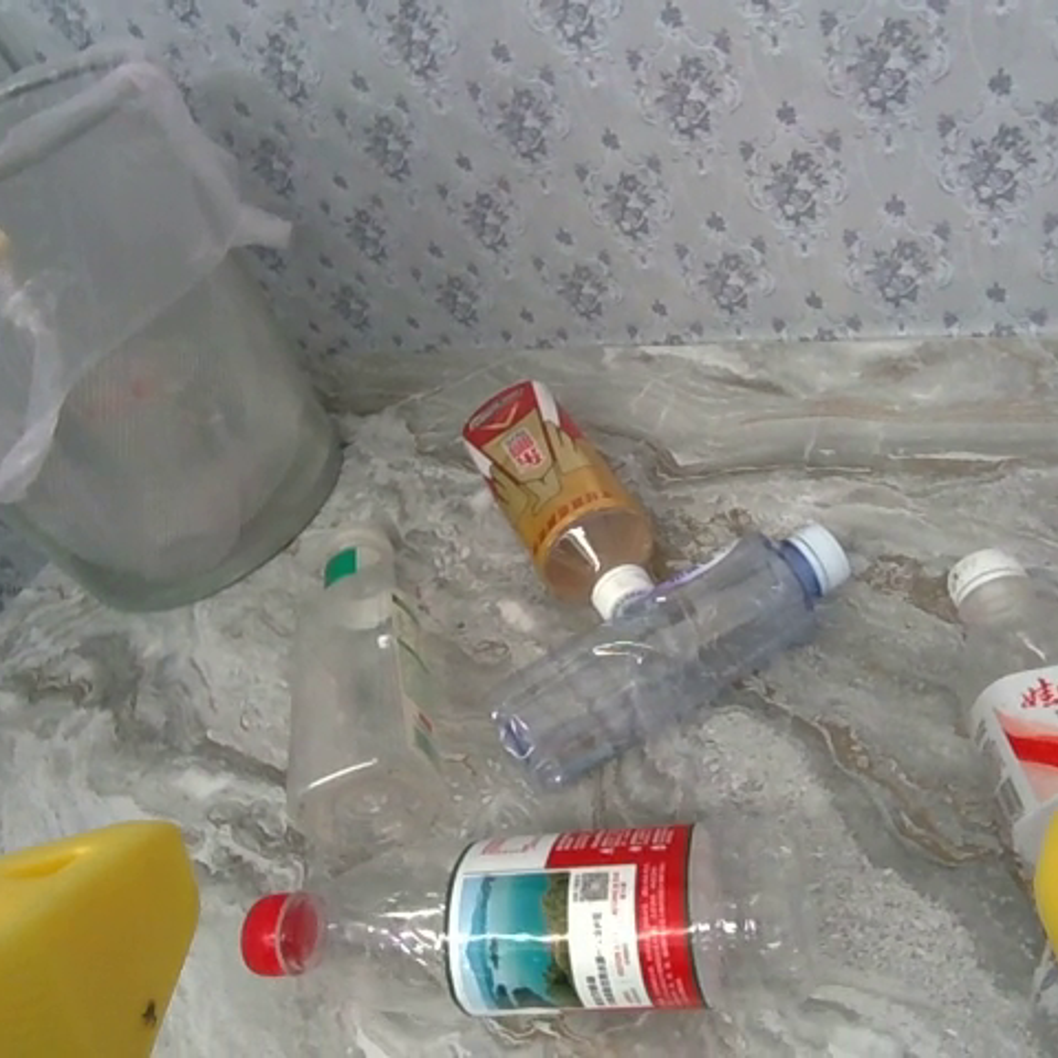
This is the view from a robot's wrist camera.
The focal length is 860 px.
Along its longest axis, how long is the label at <563, 920>?
A. 12.8 cm
B. 8.8 cm
Answer:
B
how wide is the label at <563, 920>, more than 8.7 cm?
A. Yes
B. No
Answer:
B
